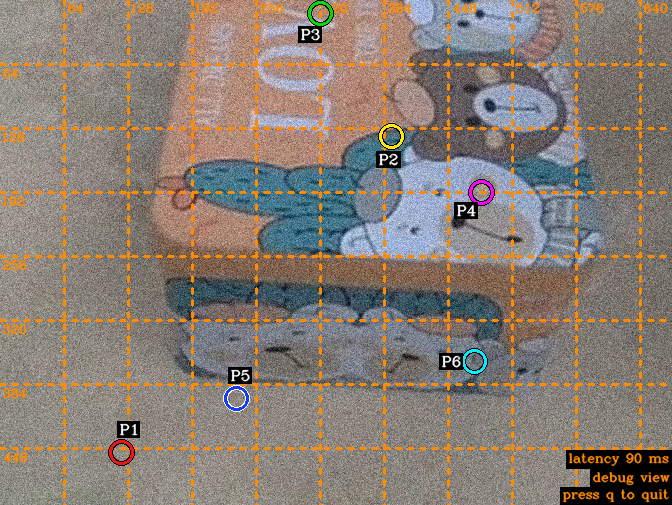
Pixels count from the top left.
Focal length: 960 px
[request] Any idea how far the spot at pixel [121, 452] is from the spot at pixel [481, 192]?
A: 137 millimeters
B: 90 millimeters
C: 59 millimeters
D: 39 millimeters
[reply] A
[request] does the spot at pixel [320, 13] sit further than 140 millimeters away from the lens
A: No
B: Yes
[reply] B
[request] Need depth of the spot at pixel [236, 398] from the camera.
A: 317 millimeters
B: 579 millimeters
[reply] A
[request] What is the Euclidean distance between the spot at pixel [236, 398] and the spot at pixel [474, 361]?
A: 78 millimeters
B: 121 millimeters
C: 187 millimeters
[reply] A
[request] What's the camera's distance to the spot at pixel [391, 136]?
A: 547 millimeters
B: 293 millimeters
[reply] B
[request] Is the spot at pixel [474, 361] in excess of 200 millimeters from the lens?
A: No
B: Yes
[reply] B
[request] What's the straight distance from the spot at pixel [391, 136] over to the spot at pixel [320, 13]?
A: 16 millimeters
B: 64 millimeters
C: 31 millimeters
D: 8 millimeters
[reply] B
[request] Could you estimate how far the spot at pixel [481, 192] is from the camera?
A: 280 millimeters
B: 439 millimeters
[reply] A
